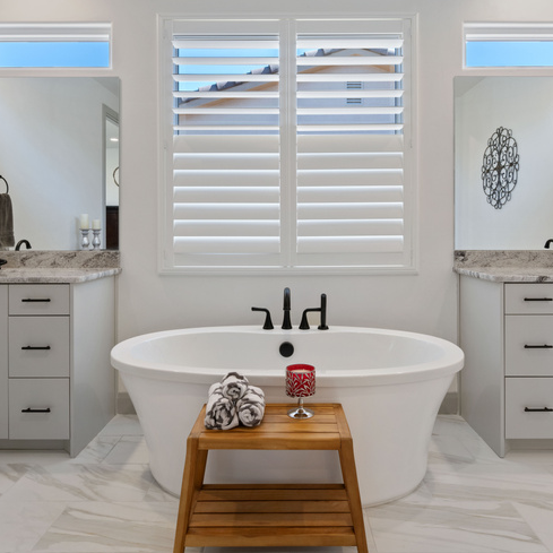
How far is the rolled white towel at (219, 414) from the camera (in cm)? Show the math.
Opposite edges: (221, 394), (221, 430)
Actual span ≈ 11.8 cm
Span in pixels = 430 − 394 = 36 px
Focal length ≈ 550 px
Depth = focal length × actual span / span in pixels = 550 × 11.8 / 36 = 180.3 cm
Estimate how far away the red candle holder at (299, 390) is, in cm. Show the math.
Opposite edges: (300, 364), (300, 419)
Actual span ≈ 19.9 cm
Span in pixels = 419 − 364 = 55 px
Depth = focal length × actual span / span in pixels = 550 × 19.9 / 55 = 199.0 cm
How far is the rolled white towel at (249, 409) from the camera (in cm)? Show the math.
Opposite edges: (250, 385), (250, 427)
Actual span ≈ 13.9 cm
Span in pixels = 427 − 385 = 42 px
Depth = focal length × actual span / span in pixels = 550 × 13.9 / 42 = 182.0 cm
